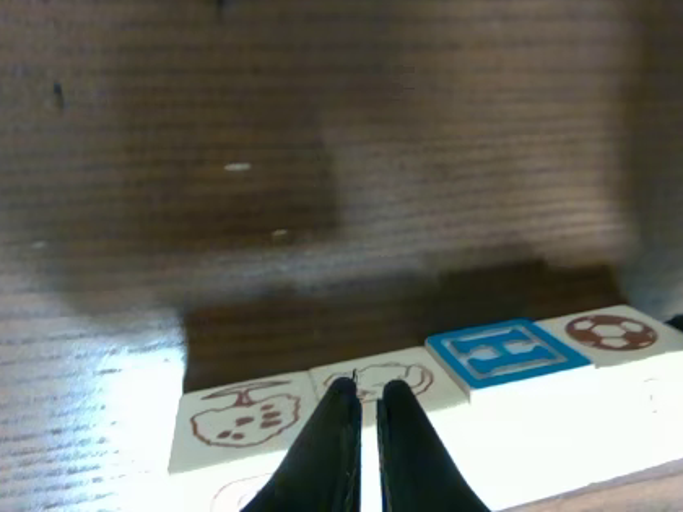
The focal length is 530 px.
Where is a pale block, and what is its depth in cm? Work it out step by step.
Location: (649, 360)
Edges: (612, 307), (658, 464)
Size in the image = √((658 - 612)² + (464 - 307)²) = 164 px
Real size ≈ 3.9 cm
Distance from the camera = focal length · real size / size in the image = 530 · 3.9 / 164 = 12.6 cm
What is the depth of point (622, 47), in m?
0.138
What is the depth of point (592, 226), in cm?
14.5
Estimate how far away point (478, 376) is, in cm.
11.6
